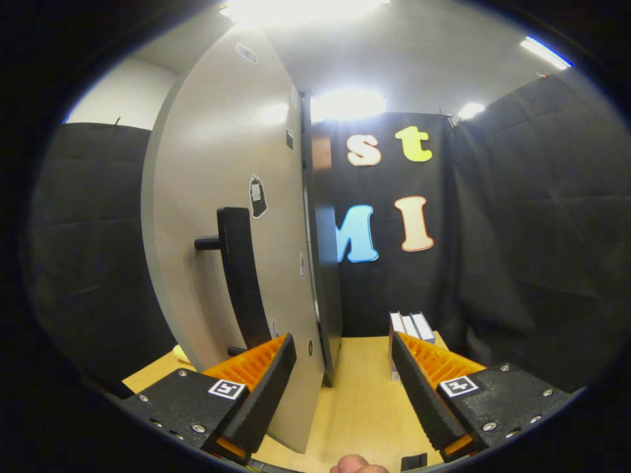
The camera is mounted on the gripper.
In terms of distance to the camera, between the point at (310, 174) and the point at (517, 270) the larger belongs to the point at (517, 270).
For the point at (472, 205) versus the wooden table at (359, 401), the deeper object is the point at (472, 205).
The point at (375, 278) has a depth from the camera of 96.2 cm.
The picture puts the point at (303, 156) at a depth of 42.5 cm.
